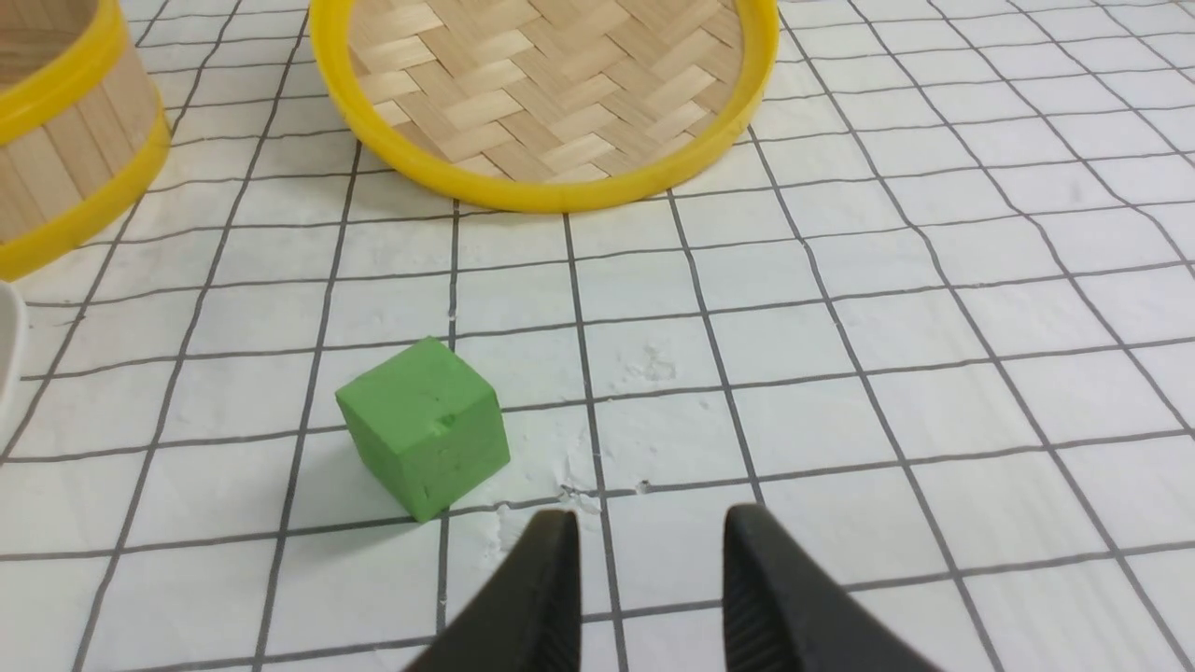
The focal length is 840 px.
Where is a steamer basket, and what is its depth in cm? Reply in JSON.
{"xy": [549, 105], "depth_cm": 41.1}
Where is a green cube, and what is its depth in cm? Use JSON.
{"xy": [421, 409], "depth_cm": 24.1}
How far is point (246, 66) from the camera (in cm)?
48.3
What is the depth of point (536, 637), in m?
0.082
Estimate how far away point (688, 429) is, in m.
0.280
